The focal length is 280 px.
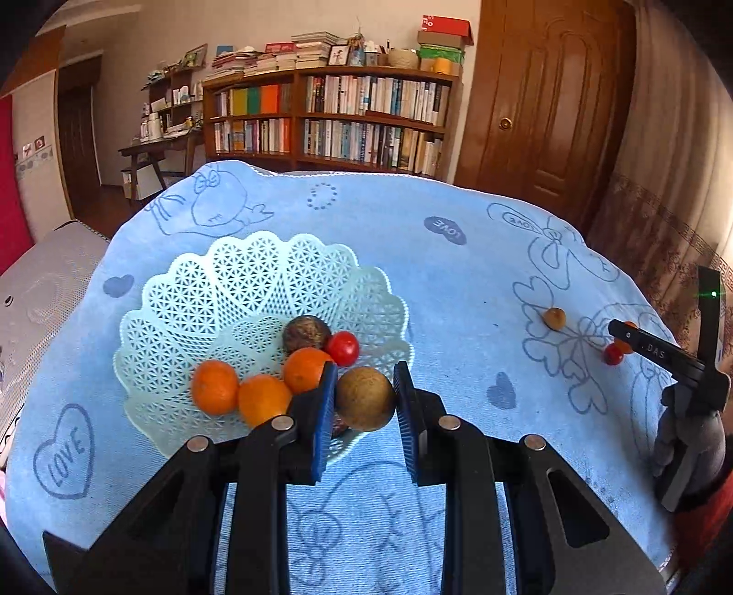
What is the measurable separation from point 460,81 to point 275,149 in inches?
44.38

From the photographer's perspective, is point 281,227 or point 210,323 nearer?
point 210,323

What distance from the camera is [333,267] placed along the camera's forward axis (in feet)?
0.84

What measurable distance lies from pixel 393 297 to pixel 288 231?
0.22 meters

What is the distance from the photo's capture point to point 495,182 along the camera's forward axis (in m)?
1.29

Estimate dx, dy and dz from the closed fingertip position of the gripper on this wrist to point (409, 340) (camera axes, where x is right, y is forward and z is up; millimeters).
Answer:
(42, 120, -2)

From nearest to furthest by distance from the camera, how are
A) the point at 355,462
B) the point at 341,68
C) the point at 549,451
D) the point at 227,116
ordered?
the point at 549,451
the point at 355,462
the point at 341,68
the point at 227,116

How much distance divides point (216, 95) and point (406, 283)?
2065mm

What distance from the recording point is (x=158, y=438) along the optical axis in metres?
0.11

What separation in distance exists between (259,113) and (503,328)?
1814mm

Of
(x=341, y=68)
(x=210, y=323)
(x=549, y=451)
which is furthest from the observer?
(x=341, y=68)

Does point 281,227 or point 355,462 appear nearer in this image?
point 355,462

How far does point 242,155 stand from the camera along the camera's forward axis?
1555 millimetres

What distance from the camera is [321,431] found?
0.08 m

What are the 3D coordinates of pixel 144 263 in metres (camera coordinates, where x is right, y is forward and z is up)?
(-0.229, 0.229, 0.038)

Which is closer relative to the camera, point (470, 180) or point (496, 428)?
point (496, 428)

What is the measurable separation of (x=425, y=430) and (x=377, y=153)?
146.1 cm

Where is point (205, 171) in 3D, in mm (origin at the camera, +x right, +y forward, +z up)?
(-221, 318, 179)

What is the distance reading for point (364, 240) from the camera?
36.6 cm

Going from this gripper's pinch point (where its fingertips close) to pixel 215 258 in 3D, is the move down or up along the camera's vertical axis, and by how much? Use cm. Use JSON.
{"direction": "up", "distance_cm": 7.4}

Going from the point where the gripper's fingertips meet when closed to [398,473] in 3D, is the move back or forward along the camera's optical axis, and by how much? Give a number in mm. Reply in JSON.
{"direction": "forward", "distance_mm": 30}

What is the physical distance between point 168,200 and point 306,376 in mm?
293

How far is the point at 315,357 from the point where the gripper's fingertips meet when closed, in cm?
6.3

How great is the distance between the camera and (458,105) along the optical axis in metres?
1.07

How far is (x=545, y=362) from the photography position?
0.24 meters

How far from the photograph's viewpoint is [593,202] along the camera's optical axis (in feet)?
3.49

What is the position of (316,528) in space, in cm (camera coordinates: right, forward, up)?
(-2.8, 12.5, -13.6)
